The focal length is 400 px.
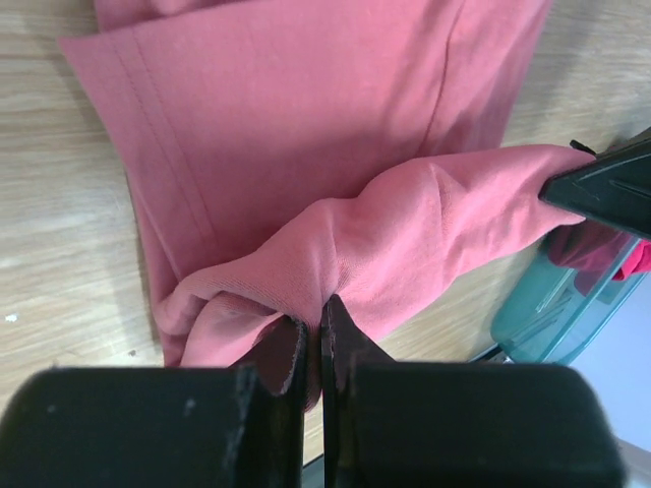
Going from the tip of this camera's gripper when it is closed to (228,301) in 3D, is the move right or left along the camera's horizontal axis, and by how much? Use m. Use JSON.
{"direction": "left", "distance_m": 0.032}

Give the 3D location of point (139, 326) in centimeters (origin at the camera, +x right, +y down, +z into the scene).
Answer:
(-9.4, 4.0, 19.9)

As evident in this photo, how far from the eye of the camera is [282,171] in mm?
191

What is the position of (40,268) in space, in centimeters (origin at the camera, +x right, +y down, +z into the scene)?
(-11.2, 0.9, 15.5)

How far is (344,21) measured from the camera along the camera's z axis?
0.563 feet

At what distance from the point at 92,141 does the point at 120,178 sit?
0.68 inches

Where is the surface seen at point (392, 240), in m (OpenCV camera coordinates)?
(0.028, -0.002, 0.171)

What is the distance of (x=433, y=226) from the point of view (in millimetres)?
192

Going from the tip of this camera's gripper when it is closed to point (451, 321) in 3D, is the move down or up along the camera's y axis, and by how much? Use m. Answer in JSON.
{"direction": "down", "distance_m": 0.068}

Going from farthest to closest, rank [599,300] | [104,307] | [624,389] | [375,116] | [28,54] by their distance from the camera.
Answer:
[624,389] > [599,300] > [375,116] > [104,307] > [28,54]

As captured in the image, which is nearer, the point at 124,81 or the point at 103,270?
the point at 124,81

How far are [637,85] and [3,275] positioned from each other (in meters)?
0.54

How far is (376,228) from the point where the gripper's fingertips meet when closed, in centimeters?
4.1

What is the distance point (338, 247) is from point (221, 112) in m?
0.07

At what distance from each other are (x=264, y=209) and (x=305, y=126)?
4.4 centimetres

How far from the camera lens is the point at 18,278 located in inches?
5.98

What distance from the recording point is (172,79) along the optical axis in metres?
0.14

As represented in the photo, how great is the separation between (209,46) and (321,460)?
13.8cm

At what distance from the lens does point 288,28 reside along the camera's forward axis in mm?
158

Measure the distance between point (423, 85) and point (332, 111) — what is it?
61 millimetres

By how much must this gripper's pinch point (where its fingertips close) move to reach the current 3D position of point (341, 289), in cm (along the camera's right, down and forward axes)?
(0.9, -0.1, 0.7)

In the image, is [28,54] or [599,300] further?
[599,300]

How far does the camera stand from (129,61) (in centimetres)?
13.0

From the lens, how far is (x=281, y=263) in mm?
137

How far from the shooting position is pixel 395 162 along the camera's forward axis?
23.3 cm

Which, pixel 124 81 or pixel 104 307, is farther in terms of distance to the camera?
pixel 104 307

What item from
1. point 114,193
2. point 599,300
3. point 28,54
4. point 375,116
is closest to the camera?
point 28,54
